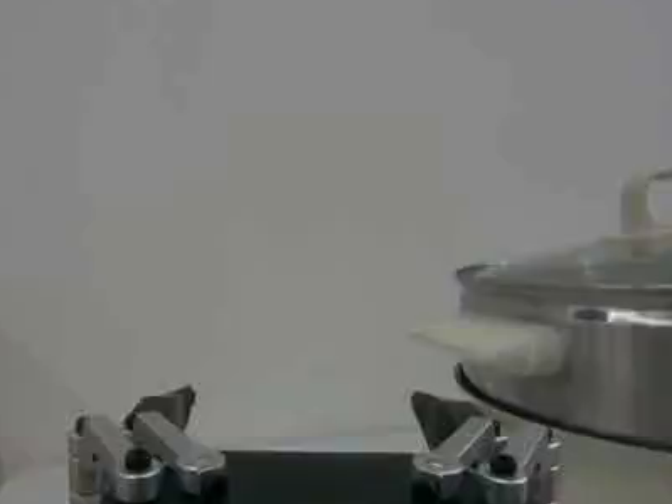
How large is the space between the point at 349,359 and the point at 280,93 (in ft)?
1.09

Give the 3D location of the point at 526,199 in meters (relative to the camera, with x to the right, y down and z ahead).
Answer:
(0.237, -0.065, 0.728)

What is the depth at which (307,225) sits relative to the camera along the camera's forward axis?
67.2 centimetres

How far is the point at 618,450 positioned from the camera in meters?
0.28

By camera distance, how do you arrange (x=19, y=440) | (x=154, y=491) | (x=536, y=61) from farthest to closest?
(x=536, y=61) > (x=19, y=440) > (x=154, y=491)

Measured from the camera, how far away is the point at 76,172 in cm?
61.6

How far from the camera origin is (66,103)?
2.009 ft

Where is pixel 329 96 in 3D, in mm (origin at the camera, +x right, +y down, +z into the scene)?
(-10, -186, 674)

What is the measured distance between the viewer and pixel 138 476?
115mm

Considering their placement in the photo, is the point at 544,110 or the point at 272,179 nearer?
the point at 272,179

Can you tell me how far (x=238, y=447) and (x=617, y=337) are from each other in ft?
1.61

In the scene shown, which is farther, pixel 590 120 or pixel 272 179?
pixel 590 120

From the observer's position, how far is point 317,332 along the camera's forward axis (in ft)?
2.21

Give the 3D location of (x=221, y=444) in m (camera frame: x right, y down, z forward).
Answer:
(-0.137, 0.229, 0.648)

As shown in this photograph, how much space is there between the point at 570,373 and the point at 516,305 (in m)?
0.04

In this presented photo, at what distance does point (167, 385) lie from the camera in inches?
25.11

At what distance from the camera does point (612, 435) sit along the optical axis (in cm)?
28.1

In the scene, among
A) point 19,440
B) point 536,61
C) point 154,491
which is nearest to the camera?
point 154,491

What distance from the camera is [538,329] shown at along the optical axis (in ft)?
0.98

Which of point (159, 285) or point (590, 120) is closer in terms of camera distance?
point (159, 285)

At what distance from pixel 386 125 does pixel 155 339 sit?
0.38m

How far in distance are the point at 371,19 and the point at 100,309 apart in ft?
1.55

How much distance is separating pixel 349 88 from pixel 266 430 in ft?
1.39
